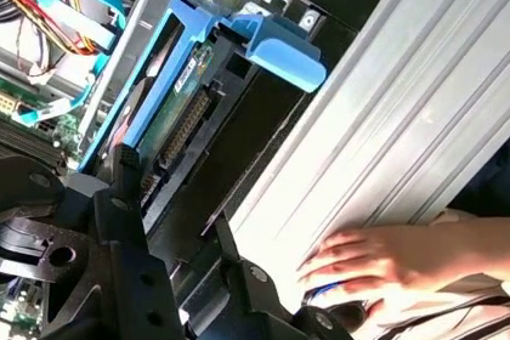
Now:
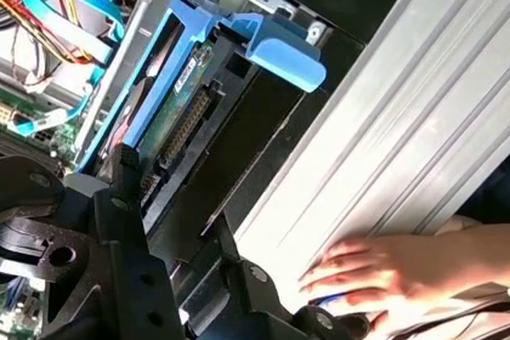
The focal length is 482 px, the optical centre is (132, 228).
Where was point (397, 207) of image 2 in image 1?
[393, 197]
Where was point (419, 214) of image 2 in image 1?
[414, 204]
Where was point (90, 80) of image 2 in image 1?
[93, 70]
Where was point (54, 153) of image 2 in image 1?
[57, 143]
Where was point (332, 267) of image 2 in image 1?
[329, 257]
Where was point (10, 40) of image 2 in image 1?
[15, 32]
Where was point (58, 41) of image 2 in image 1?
[62, 32]
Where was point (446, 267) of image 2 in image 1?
[440, 256]
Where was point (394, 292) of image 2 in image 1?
[390, 280]
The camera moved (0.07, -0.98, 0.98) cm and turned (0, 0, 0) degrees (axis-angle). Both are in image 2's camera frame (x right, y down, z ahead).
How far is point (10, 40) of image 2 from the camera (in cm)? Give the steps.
Same point in image 1: (15, 32)
Lens distortion: small
With the camera's turn undone = (15, 32) rotated by (0, 0, 0) degrees = (15, 32)
Parallax in y = 32 - 40 = -8 px, too small to triangulate
Estimated depth: about 38.6 cm
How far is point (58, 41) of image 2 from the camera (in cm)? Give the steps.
Same point in image 1: (62, 32)
Lens distortion: small
With the camera's turn undone = (62, 32) rotated by (0, 0, 0) degrees = (62, 32)
Parallax in y = 32 - 41 = -9 px, too small to triangulate
Estimated depth: about 32.1 cm
